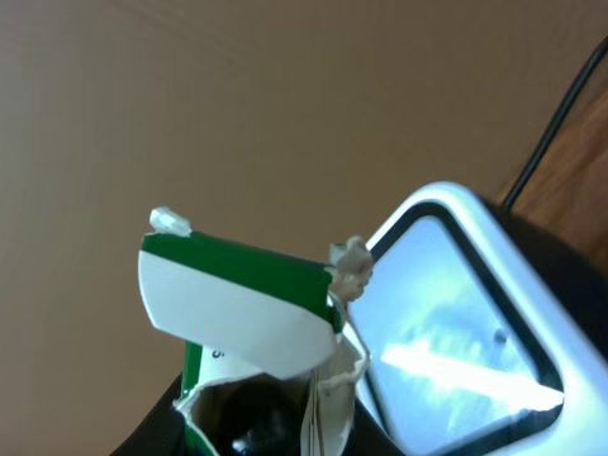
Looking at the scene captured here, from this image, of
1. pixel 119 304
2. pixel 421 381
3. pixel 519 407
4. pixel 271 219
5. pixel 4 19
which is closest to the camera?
pixel 519 407

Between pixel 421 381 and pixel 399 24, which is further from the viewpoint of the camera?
pixel 399 24

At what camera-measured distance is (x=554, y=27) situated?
0.699ft

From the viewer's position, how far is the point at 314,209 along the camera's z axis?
0.279 m

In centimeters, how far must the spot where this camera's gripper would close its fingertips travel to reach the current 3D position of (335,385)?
2.9

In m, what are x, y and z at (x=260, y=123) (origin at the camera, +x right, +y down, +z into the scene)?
(-0.026, -0.062, 0.241)

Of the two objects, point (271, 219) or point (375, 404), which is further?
point (271, 219)

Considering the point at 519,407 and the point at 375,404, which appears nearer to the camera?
the point at 519,407

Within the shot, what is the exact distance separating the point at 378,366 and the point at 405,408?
0.021 metres

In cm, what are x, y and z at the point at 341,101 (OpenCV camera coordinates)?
(2.0, -7.1, 23.4)

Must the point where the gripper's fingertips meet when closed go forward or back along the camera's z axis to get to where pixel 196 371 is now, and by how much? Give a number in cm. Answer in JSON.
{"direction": "back", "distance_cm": 2.5}

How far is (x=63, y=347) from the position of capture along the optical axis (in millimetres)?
383

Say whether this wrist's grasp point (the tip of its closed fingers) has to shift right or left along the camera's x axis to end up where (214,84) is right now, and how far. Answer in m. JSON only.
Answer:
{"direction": "left", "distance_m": 0.040}

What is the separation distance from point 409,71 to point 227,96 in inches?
3.94

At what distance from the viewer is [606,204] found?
20.5 cm

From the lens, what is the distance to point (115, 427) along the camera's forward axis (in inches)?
18.96

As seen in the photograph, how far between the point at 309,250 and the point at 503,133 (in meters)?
0.141

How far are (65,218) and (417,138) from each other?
0.814 feet

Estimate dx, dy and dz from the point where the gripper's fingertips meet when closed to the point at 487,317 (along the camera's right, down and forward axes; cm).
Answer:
(6.9, -0.6, 4.4)

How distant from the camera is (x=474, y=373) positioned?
0.451 feet

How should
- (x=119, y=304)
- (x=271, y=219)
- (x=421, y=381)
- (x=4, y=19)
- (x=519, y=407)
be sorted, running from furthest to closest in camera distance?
(x=119, y=304)
(x=271, y=219)
(x=4, y=19)
(x=421, y=381)
(x=519, y=407)

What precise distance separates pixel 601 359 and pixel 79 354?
1.376 feet

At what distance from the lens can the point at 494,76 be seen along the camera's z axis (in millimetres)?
227

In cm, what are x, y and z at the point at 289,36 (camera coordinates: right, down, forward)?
(-0.8, -9.9, 21.2)

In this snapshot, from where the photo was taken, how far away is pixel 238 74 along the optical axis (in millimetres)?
223

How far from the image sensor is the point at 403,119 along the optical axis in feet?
0.791
